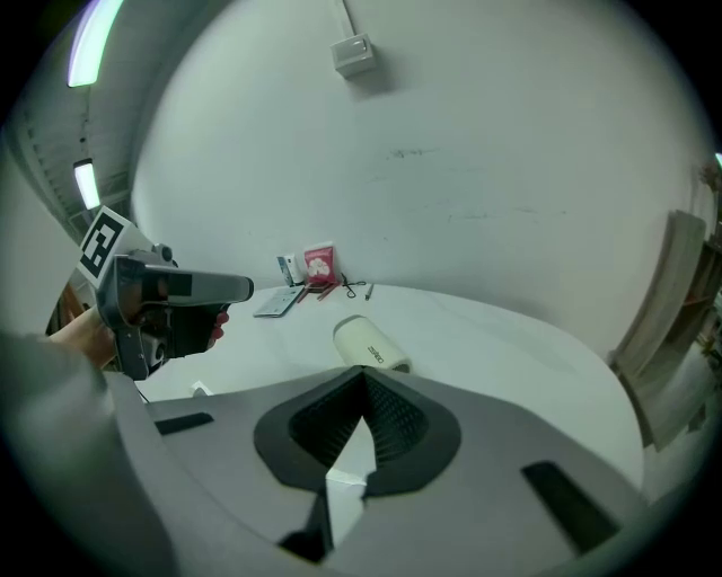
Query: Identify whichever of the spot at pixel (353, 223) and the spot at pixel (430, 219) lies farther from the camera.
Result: My answer is the spot at pixel (353, 223).
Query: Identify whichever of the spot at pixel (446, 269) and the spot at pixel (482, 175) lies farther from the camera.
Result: My answer is the spot at pixel (446, 269).
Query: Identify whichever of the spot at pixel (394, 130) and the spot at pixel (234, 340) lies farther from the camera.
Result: My answer is the spot at pixel (234, 340).
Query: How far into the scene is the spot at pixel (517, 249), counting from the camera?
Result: Depth: 32 centimetres.
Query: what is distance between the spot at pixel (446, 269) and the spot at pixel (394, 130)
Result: 34 centimetres or so.
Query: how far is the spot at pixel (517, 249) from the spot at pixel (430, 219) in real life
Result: Roughly 22 centimetres in a straight line.
